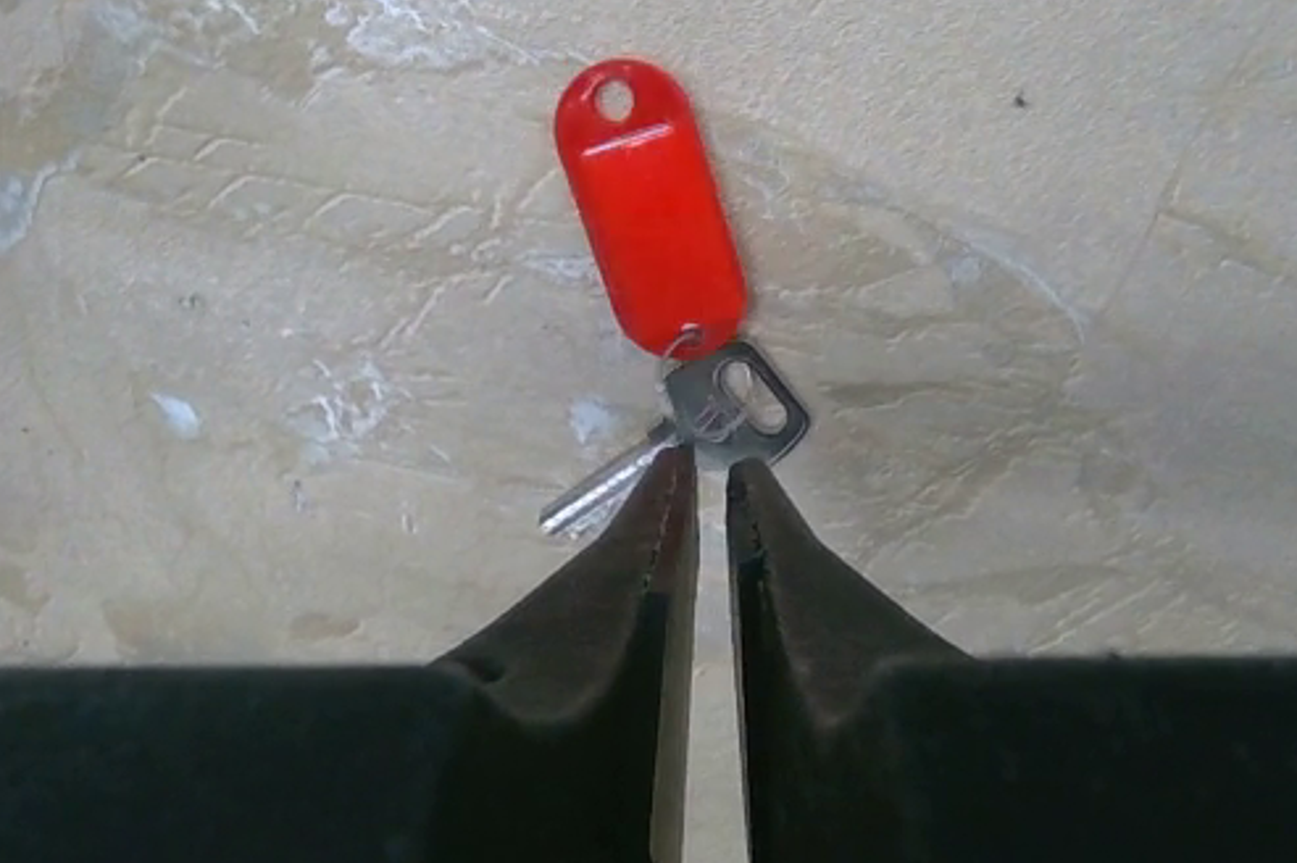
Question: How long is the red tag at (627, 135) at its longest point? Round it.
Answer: 5 centimetres.

